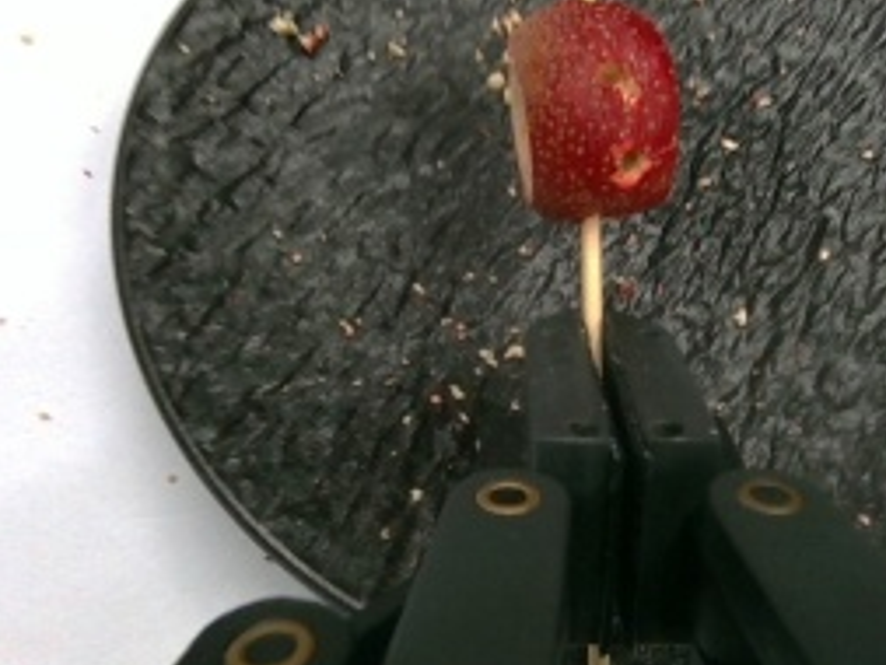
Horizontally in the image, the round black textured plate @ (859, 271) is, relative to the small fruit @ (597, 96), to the right.
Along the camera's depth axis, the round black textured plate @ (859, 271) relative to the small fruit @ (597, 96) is farther.
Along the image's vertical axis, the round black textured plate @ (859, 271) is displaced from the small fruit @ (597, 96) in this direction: down.
